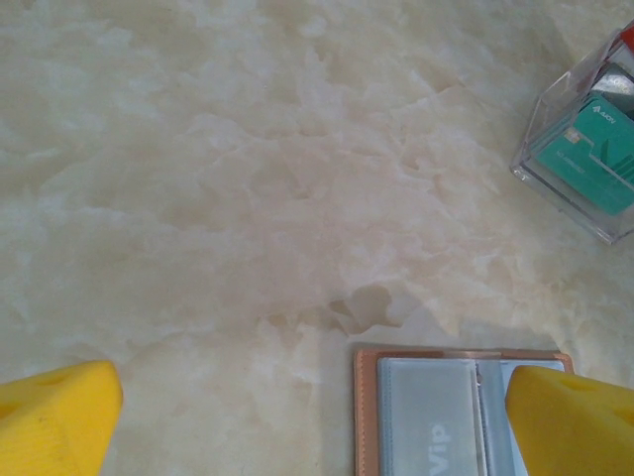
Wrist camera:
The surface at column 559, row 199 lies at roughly 305 mm from the camera.
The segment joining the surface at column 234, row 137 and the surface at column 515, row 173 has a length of 215 mm.
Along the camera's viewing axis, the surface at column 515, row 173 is 300 mm out.
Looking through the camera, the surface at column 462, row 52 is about 325 mm away.
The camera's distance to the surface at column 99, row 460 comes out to 87 mm.
